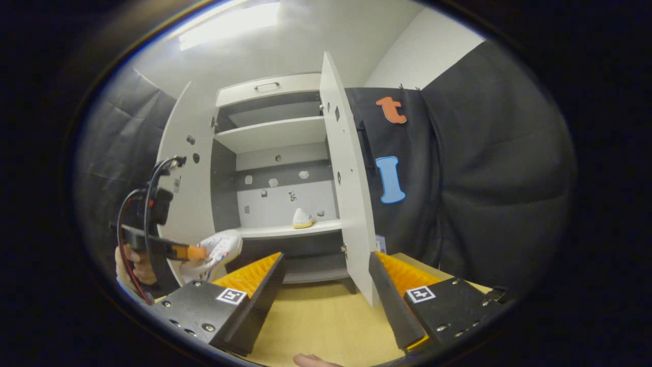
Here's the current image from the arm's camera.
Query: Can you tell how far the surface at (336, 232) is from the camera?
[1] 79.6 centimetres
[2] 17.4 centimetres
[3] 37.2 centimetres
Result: [1] 79.6 centimetres
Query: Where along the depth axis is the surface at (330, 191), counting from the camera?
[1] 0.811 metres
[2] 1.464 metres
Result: [1] 0.811 metres
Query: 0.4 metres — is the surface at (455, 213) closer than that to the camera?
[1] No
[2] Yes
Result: [1] No
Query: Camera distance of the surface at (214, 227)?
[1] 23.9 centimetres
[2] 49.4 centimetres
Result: [2] 49.4 centimetres
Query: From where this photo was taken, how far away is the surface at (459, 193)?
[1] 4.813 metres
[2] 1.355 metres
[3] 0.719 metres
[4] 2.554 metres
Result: [3] 0.719 metres
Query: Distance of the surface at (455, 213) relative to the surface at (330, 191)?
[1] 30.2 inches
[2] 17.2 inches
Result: [1] 30.2 inches
